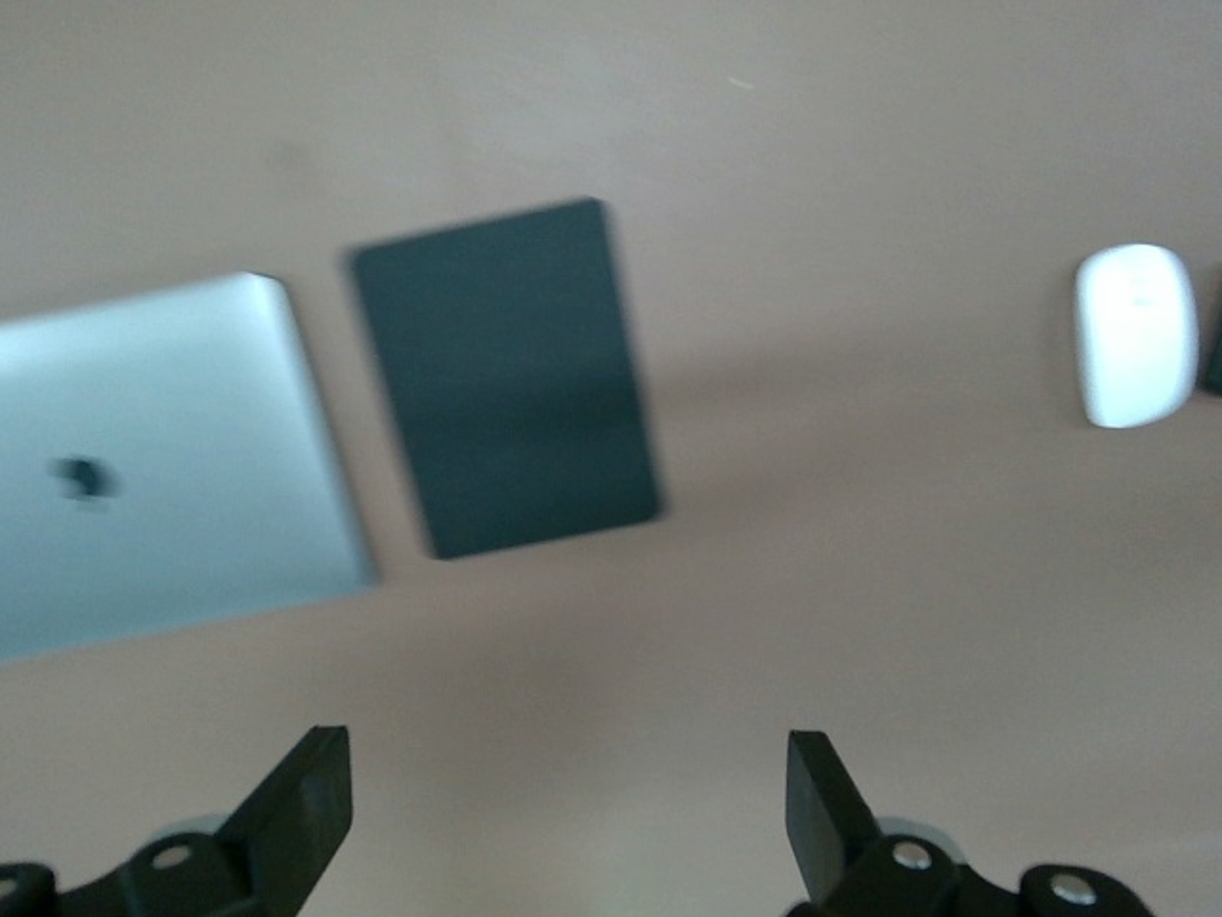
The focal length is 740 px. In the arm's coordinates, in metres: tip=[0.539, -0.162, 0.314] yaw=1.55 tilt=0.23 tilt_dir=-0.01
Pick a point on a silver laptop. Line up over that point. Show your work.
Silver laptop: pixel (176, 495)
Spot straight below the gripper: (597, 405)
Error right in the picture ≈ -0.273 m
Error up in the picture ≈ -0.050 m
Picture right, in the arm's axes = (cos(yaw), sin(yaw)) = (cos(1.55), sin(1.55)) = (0.021, 1.000)
Picture up, in the arm's axes = (-sin(yaw), cos(yaw)) = (-1.000, 0.021)
Move = error right × picture right + error up × picture up = -0.273 × (0.021, 1.000) + (-0.050) × (-1.000, 0.021) = (0.044, -0.274) m
Goal = tip + move = (0.539, -0.162) + (0.044, -0.274) = (0.583, -0.436) m
Distance to move = √(0.044² + (-0.274)²) = 0.278 m
Lined up before moving (within 0.02 m)? 0.278 ≥ 0.02, so no
